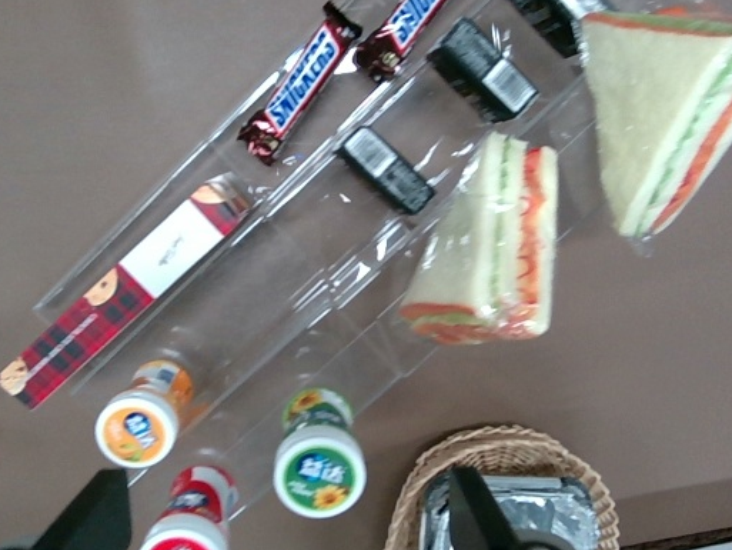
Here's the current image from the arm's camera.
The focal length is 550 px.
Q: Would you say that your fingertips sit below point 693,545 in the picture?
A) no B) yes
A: A
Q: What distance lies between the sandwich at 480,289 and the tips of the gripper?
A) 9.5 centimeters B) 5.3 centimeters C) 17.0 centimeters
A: C
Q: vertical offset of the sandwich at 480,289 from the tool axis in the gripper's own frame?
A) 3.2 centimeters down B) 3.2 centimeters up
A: B
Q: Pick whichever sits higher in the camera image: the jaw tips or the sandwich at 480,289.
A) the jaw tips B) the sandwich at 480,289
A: B
